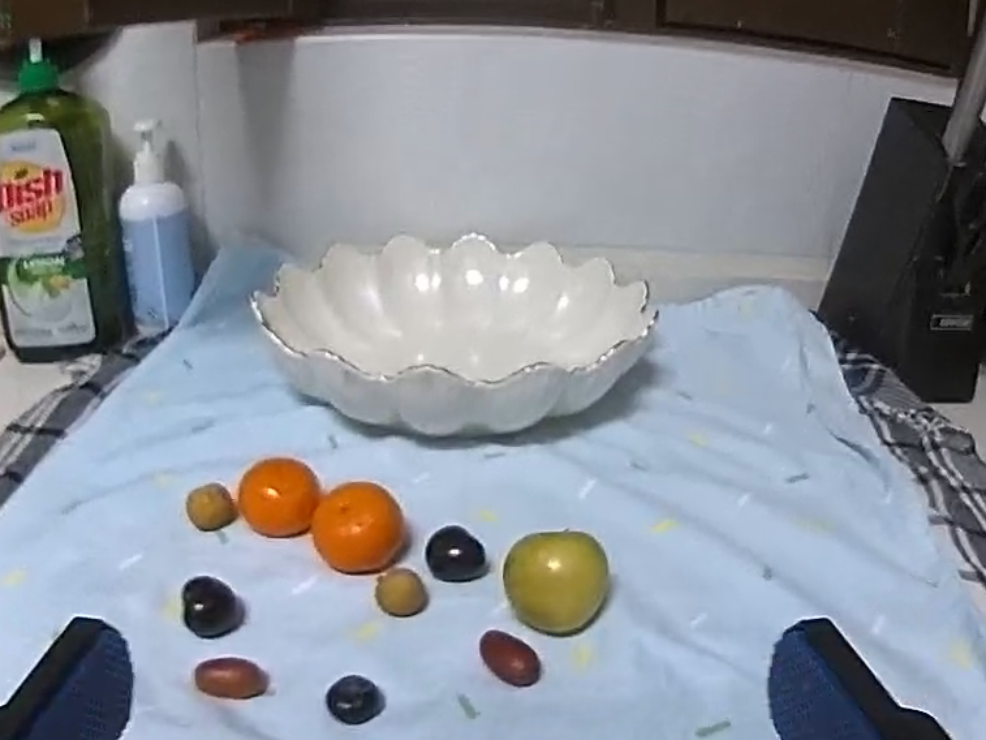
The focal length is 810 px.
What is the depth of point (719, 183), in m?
0.690
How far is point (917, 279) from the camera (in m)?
0.542
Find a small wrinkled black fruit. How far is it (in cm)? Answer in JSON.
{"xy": [211, 609], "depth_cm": 34.3}
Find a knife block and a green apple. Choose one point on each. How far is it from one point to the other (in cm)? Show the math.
Knife block: at (891, 297), depth ≈ 57.6 cm
Green apple: at (558, 573), depth ≈ 34.0 cm
Difference in the image plane ≈ 34.4 cm
Depth difference = 57.6 - 34.0 = 23.6 cm
Total distance = √(difference in the image plane² + depth difference²) = √(34.4² + 23.6²) = 41.7 cm
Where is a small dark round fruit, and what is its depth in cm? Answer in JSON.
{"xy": [456, 556], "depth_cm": 38.3}
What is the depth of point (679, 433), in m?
0.521
